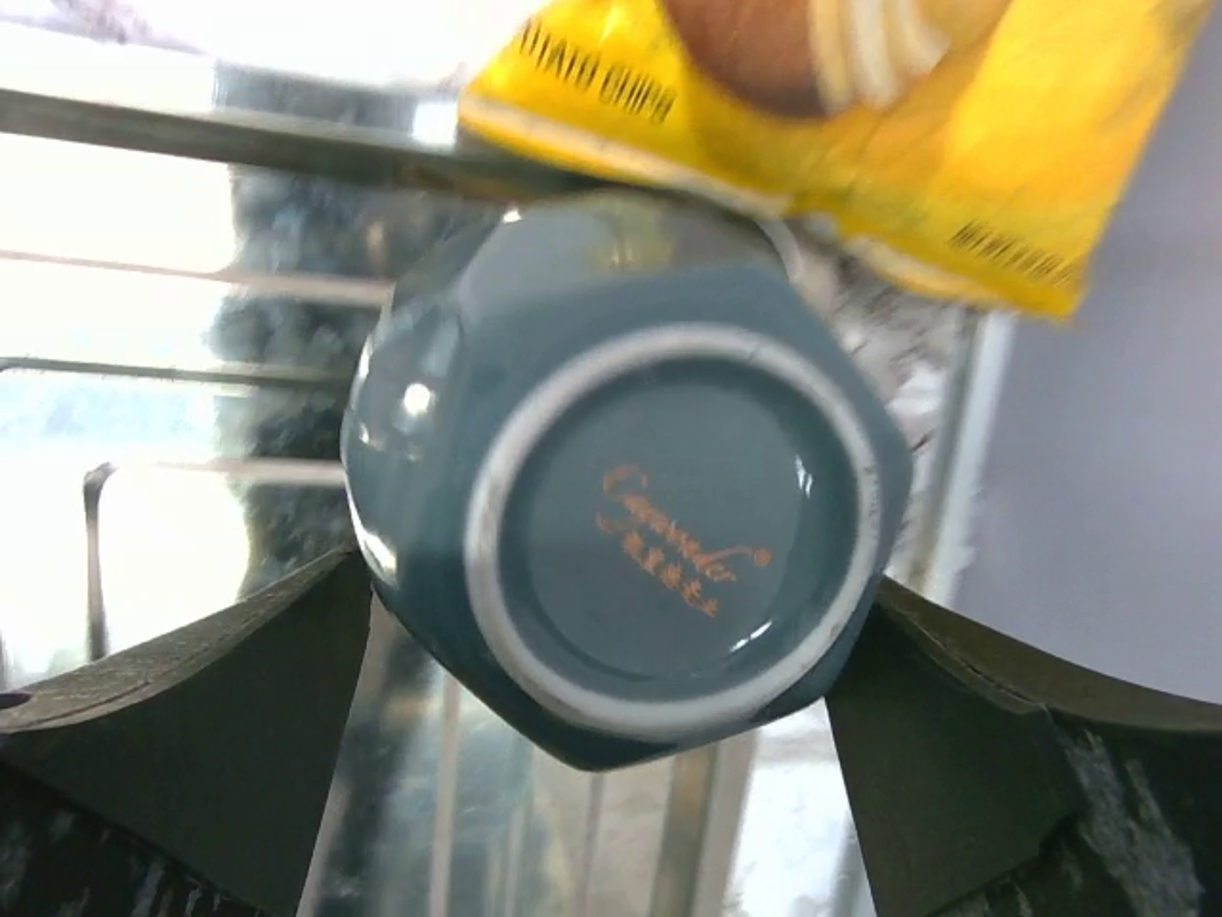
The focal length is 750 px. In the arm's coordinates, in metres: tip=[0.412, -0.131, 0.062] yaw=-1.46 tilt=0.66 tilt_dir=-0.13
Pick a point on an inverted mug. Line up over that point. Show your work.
Inverted mug: at (631, 518)
Spot straight below the gripper: (585, 561)
Error right in the image ≈ -0.003 m
Error up in the image ≈ 0.027 m
Image right, in the arm's axes = (cos(yaw), sin(yaw)) = (cos(-1.46), sin(-1.46)) = (0.111, -0.994)
Image up, in the arm's axes = (-sin(yaw), cos(yaw)) = (0.994, 0.111)
Move = error right × image right + error up × image up = -0.003 × (0.111, -0.994) + 0.027 × (0.994, 0.111) = (0.027, 0.006) m
Target = tip + move = (0.412, -0.131) + (0.027, 0.006) = (0.439, -0.125) m
Distance to move = √(0.027² + 0.006²) = 0.028 m
Lined up already (within 0.02 m)? 0.028 ≥ 0.02, so no
